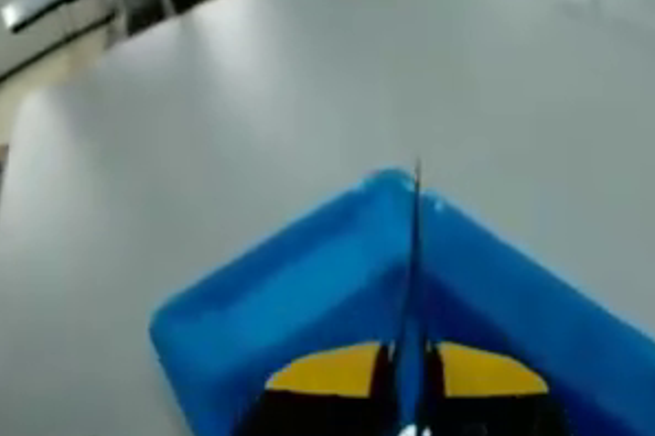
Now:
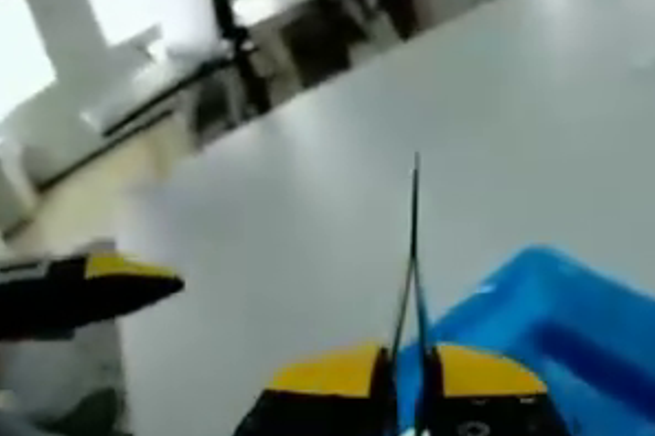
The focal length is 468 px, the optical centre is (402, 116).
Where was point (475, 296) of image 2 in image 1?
[320, 213]
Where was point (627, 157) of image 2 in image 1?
[539, 91]
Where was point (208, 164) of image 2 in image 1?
[118, 61]
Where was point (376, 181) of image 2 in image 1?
[266, 89]
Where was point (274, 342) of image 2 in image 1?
[129, 253]
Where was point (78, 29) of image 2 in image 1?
out of view
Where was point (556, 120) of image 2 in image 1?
[470, 44]
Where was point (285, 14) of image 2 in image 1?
out of view
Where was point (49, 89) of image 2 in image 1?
out of view
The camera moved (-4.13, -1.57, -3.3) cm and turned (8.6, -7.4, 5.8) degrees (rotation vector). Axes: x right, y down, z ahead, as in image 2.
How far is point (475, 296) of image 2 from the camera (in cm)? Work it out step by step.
Match in image 1: (320, 213)
Lens distortion: too large to triangulate
Depth ≈ 21.4 cm
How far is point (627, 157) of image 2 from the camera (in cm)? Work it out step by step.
Match in image 1: (539, 91)
Lens distortion: too large to triangulate
Depth ≈ 35.1 cm
